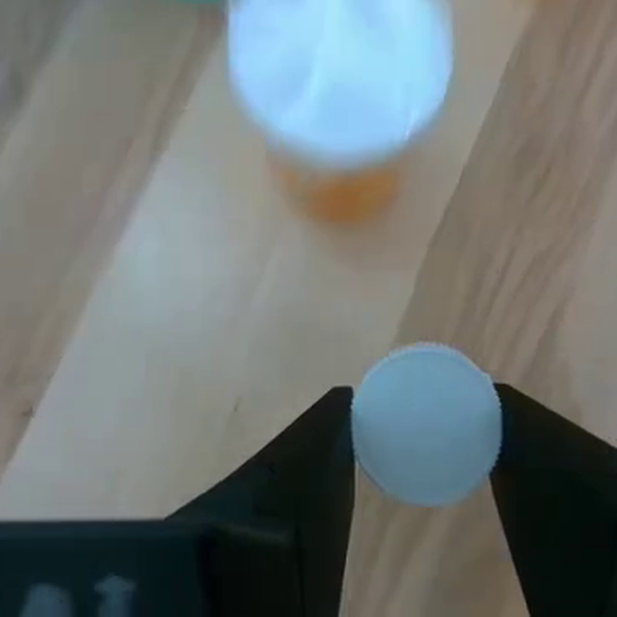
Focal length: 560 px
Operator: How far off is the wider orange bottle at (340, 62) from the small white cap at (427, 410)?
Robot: ~7.2 cm
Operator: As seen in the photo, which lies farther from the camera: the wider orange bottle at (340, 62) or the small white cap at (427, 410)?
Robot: the wider orange bottle
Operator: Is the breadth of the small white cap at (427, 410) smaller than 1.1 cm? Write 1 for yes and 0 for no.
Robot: 0
